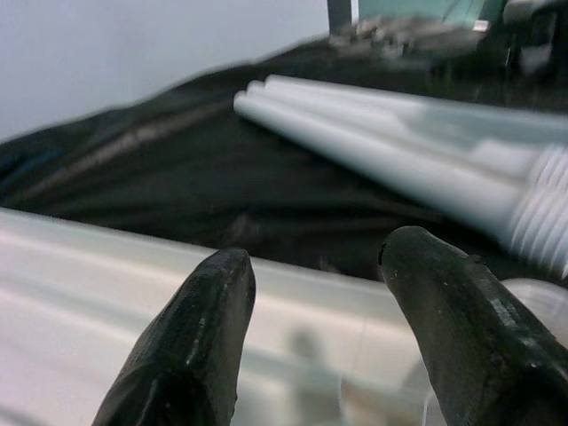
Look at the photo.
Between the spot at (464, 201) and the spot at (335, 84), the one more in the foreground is the spot at (464, 201).
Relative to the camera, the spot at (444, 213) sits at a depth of 26 cm.
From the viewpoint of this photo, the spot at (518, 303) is 6 cm away.
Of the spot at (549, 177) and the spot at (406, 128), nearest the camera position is the spot at (549, 177).
